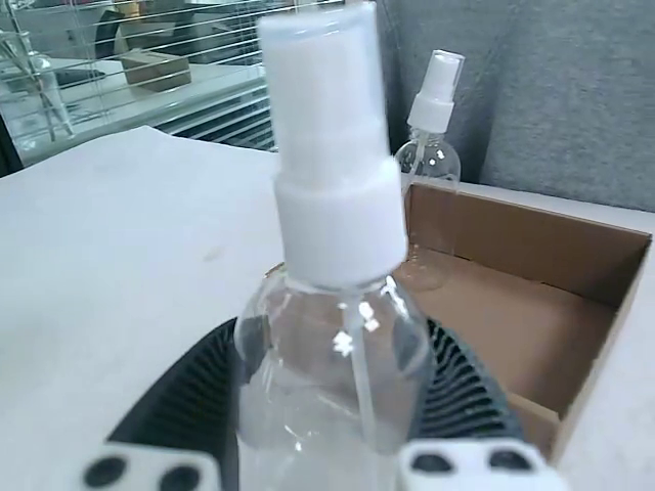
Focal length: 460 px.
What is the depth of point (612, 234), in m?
0.278
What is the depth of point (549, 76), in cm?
40.6
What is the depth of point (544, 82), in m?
0.410
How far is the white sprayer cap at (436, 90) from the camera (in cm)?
25.9
